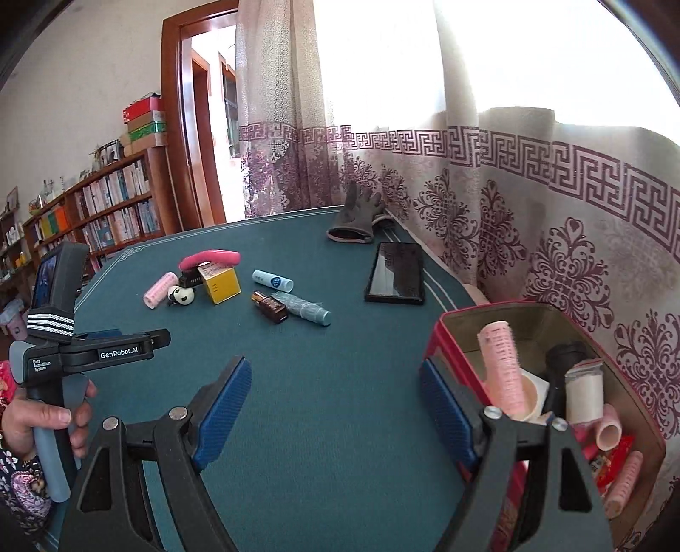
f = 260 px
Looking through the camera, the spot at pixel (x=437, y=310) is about 31cm away.
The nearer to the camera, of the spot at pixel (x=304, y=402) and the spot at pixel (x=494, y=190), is the spot at pixel (x=304, y=402).
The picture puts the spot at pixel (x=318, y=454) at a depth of 18cm.
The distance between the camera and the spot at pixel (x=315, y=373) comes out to 25cm.
